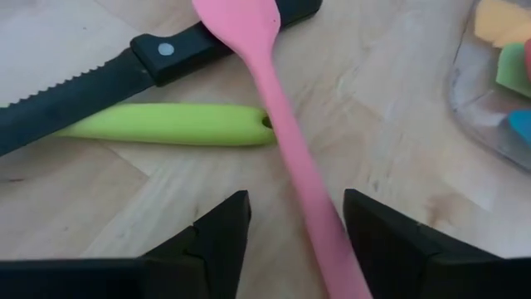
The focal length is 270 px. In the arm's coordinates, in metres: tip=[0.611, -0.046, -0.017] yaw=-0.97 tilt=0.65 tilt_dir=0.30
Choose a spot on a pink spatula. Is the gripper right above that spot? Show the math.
Pink spatula: pixel (282, 124)
Going straight down, the gripper lands at: (292, 198)
Gap right in the picture ≈ -0.012 m
Gap up in the picture ≈ 0.020 m
Picture right, in the arm's axes = (cos(yaw), sin(yaw)) = (cos(-0.97), sin(-0.97)) = (0.565, -0.825)
Picture up, in the arm's axes = (-sin(yaw), cos(yaw)) = (0.825, 0.565)
Move = gap right * picture right + gap up * picture up = -0.012 * (0.565, -0.825) + 0.020 * (0.825, 0.565) = (0.010, 0.021) m
Goal = tip + move = (0.611, -0.046) + (0.010, 0.021) = (0.621, -0.025) m
Distance to move = sqrt(0.010^2 + 0.021^2) = 0.023 m
Lined up (within 0.02 m)? 0.023 >= 0.02, so no
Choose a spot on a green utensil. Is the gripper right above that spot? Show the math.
Green utensil: pixel (167, 124)
Going straight down, the gripper lands at: (292, 198)
Gap right in the picture ≈ -0.046 m
Gap up in the picture ≈ 0.017 m
Picture right, in the arm's axes = (cos(yaw), sin(yaw)) = (cos(-0.97), sin(-0.97)) = (0.565, -0.825)
Picture up, in the arm's axes = (-sin(yaw), cos(yaw)) = (0.825, 0.565)
Move = gap right * picture right + gap up * picture up = -0.046 * (0.565, -0.825) + 0.017 * (0.825, 0.565) = (-0.012, 0.048) m
Goal = tip + move = (0.611, -0.046) + (-0.012, 0.048) = (0.599, 0.002) m
Distance to move = sqrt((-0.012)^2 + 0.048^2) = 0.049 m
Lined up (within 0.02 m)? 0.049 >= 0.02, so no
